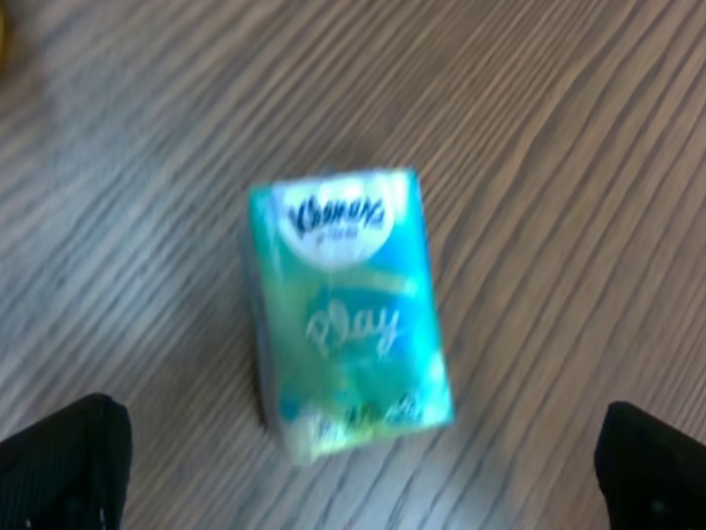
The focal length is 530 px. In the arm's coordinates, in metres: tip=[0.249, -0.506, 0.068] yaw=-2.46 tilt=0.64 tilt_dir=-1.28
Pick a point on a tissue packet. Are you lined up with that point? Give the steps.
Tissue packet: at (349, 312)
Going straight down, the gripper lands at: (312, 393)
Error right in the picture ≈ 0.008 m
Error up in the picture ≈ 0.021 m
Picture right, in the arm's axes = (cos(yaw), sin(yaw)) = (cos(-2.46), sin(-2.46)) = (-0.777, -0.630)
Picture up, in the arm's axes = (-sin(yaw), cos(yaw)) = (0.630, -0.777)
Move = error right × picture right + error up × picture up = 0.008 × (-0.777, -0.630) + 0.021 × (0.630, -0.777) = (0.007, -0.021) m
New position = tip + move = (0.249, -0.506) + (0.007, -0.021) = (0.256, -0.527) m
Distance to move = √(0.007² + (-0.021)²) = 0.022 m
Lined up (within 0.02 m)? 0.022 ≥ 0.02, so no
